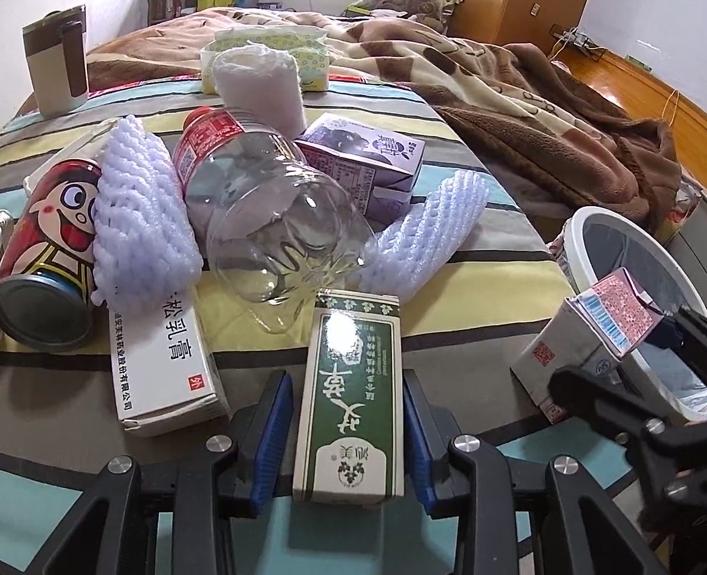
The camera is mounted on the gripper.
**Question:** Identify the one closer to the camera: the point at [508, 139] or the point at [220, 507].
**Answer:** The point at [220, 507] is closest.

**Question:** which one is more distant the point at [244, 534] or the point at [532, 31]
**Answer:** The farther one is the point at [532, 31].

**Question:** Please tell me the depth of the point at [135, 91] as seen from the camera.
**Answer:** Looks like 0.288 metres.

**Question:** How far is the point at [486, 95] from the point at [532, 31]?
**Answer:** My estimate is 1.521 metres.

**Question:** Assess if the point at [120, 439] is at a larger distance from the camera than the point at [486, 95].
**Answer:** nope

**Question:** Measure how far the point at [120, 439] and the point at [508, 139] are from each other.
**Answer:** They're about 0.593 metres apart.

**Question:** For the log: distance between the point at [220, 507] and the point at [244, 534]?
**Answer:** That's roughly 0.041 metres.

